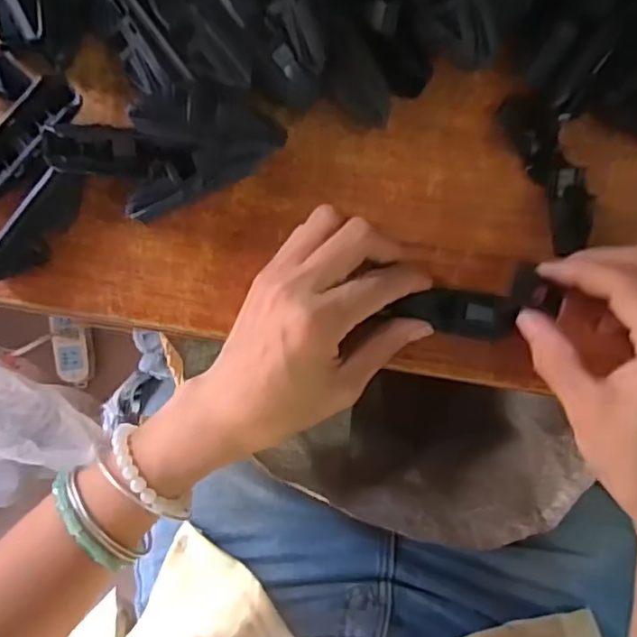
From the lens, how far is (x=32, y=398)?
69.9 cm

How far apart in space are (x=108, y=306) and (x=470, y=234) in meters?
0.193

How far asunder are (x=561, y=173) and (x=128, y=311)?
0.756 feet

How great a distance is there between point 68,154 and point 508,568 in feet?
1.222

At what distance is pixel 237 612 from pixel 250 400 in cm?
19.0

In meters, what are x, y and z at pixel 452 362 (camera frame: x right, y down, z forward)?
(0.069, 0.025, 0.318)

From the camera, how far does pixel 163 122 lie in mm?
314

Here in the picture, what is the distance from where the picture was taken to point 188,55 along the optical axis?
1.033ft

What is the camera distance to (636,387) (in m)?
0.259

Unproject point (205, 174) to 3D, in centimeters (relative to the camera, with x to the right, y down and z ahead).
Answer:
(-5.5, -6.7, 31.7)

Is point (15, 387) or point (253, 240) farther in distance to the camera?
point (15, 387)

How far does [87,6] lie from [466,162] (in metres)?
0.206

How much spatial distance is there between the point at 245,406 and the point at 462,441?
283mm

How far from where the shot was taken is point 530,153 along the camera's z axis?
1.060 ft

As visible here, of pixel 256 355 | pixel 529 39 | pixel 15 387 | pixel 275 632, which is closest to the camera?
pixel 256 355

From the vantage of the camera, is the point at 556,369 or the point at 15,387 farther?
the point at 15,387

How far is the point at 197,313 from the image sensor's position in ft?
1.081

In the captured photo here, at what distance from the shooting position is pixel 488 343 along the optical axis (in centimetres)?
30.9

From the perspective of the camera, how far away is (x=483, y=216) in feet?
1.073

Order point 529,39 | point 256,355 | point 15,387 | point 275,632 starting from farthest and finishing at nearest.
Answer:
point 15,387
point 275,632
point 529,39
point 256,355

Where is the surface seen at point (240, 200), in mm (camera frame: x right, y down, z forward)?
(-40, -58, 334)

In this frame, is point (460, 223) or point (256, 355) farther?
point (460, 223)

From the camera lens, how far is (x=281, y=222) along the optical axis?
1.088 ft
